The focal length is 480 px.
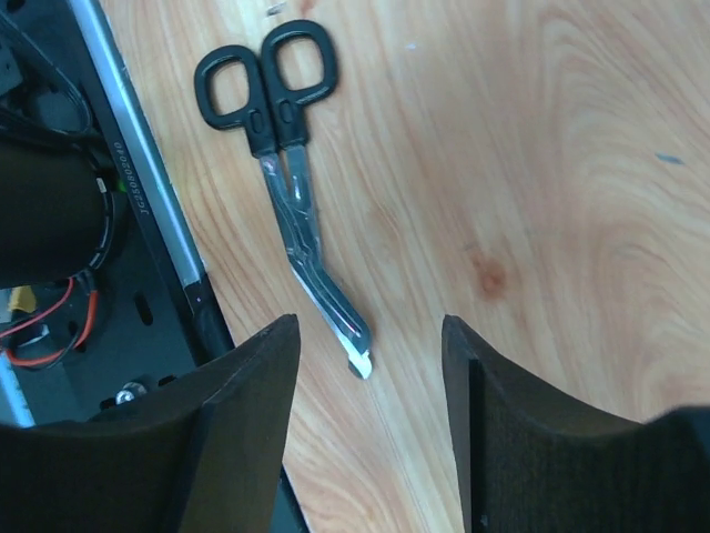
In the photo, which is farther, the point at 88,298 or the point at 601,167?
the point at 88,298

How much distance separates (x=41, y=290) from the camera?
0.763ft

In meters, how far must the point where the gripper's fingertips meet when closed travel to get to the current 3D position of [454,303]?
0.051

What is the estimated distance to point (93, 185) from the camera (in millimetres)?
205

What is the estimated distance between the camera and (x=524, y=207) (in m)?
0.174

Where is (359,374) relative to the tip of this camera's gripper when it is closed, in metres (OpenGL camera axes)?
(-0.002, -0.026, -0.050)

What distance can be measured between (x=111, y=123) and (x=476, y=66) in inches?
6.25

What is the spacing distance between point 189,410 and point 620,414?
16.1cm

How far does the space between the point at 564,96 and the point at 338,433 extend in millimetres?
162

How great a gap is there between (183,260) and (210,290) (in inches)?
0.69

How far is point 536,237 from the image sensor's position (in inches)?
6.86

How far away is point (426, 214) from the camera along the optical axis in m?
0.186

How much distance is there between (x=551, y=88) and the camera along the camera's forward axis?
167 millimetres

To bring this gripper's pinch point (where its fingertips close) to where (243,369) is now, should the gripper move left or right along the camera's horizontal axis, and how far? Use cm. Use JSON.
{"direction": "left", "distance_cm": 2.7}

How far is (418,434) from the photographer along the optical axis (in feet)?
0.644

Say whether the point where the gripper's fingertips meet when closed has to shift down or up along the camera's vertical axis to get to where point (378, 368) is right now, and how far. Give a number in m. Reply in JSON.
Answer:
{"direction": "down", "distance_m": 0.023}

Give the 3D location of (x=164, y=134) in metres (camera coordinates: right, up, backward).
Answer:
(-0.084, 0.058, -0.217)

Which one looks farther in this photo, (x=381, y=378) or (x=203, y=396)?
(x=381, y=378)

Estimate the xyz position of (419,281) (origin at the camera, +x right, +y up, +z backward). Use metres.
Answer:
(0.026, -0.006, -0.189)

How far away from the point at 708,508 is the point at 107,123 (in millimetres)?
242

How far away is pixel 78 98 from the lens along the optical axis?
217 mm

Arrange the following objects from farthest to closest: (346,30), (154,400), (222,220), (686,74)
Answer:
(222,220), (346,30), (686,74), (154,400)

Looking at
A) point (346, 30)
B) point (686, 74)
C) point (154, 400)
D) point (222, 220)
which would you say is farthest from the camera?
point (222, 220)

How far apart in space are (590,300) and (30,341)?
253 millimetres

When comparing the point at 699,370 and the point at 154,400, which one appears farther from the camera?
the point at 699,370

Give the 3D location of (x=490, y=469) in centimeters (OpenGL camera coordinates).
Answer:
(2.1, -3.2, -7.3)

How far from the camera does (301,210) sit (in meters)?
0.197
